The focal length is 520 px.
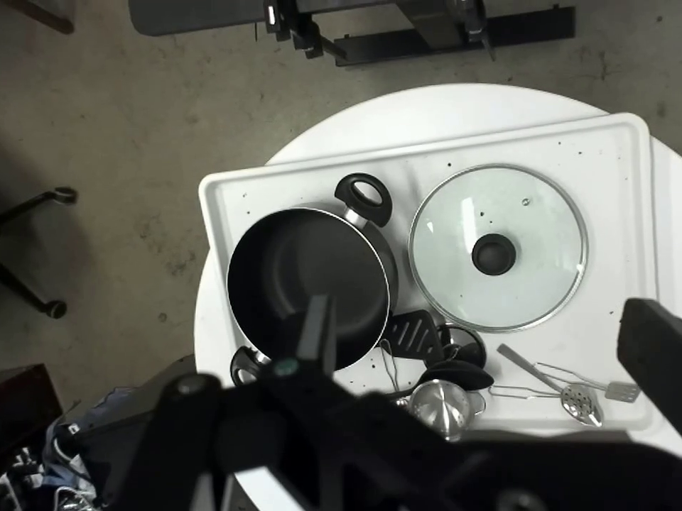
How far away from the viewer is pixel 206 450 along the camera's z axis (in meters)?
0.09

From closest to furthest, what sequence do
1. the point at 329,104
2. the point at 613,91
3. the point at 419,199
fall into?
the point at 419,199 < the point at 613,91 < the point at 329,104

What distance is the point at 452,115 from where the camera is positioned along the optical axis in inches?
28.11

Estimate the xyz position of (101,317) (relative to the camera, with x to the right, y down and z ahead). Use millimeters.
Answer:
(-889, 233, 2018)

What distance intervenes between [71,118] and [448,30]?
1336mm

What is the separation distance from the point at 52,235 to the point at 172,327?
1.819ft

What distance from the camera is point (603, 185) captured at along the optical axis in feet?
2.18

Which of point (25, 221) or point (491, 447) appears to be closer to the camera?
point (491, 447)

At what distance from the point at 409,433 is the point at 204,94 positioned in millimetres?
1693

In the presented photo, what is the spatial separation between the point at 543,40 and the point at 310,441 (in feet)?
4.54

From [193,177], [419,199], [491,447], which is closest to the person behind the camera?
[491,447]

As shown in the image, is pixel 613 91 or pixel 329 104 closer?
pixel 613 91

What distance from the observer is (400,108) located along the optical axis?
2.419 feet

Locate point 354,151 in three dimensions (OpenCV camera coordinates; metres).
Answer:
(0.020, -0.154, 0.774)

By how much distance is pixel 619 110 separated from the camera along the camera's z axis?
1289mm

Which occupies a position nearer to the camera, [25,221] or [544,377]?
[544,377]

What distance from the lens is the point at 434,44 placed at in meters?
1.26

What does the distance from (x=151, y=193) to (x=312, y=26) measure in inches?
51.76

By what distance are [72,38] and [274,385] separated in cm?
196.7

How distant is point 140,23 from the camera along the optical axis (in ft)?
2.17

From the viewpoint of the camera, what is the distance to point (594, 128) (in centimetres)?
64.3

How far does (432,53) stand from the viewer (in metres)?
1.33

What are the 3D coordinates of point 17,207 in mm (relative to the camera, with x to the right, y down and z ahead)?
(-1100, -164, 1866)
